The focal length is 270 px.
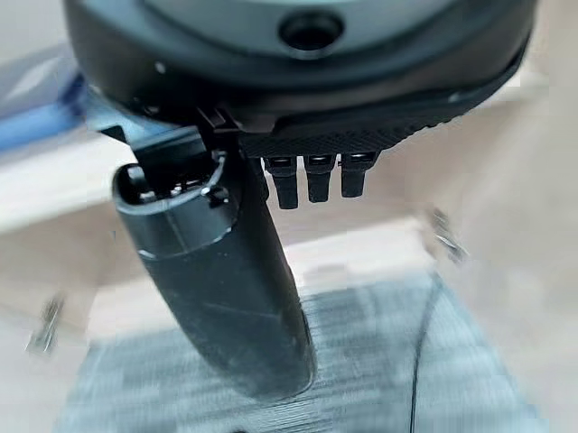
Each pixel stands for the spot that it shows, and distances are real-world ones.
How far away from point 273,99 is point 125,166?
0.04 metres

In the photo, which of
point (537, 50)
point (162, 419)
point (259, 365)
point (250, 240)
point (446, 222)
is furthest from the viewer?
point (162, 419)

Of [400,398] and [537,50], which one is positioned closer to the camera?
[537,50]

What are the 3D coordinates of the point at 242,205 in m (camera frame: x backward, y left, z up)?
(-0.070, 0.012, 0.005)

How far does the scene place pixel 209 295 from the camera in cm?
7.6

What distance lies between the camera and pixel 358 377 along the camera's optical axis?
0.47 m

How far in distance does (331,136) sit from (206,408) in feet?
1.86

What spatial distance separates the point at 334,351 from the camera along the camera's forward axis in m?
0.49

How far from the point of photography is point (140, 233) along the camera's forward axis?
64mm

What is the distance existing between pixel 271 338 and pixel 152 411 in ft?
1.85

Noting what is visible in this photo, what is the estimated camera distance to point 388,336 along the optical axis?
1.580ft

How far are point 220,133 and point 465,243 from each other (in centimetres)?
37.8

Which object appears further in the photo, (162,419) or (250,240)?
(162,419)

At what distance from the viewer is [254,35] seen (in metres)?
0.04

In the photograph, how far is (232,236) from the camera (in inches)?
2.74

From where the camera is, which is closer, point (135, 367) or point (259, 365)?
point (259, 365)

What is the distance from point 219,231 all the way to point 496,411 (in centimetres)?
52.8

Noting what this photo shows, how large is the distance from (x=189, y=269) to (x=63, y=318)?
641mm

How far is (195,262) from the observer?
69mm

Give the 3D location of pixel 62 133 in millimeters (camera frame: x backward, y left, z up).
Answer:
(-315, 260, 106)

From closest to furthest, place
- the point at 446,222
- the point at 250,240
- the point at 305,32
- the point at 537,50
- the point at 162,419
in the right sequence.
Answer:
the point at 305,32, the point at 250,240, the point at 537,50, the point at 446,222, the point at 162,419

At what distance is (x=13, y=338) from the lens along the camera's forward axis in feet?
1.46

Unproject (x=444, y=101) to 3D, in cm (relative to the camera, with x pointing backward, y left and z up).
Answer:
(-5.6, -3.2, 2.5)
